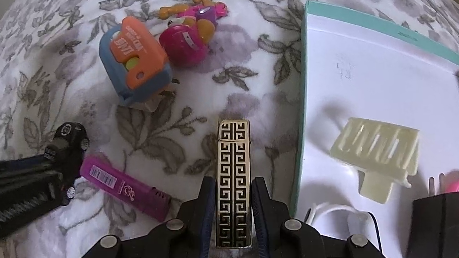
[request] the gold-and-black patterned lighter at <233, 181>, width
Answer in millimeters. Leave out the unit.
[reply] 18
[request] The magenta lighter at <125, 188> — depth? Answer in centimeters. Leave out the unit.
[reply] 13.5
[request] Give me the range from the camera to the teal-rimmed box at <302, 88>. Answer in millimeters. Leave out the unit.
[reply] 139
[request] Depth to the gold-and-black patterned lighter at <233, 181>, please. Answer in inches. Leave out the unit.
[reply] 4.6
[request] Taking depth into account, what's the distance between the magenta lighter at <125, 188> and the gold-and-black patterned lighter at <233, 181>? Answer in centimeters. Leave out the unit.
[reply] 7.7
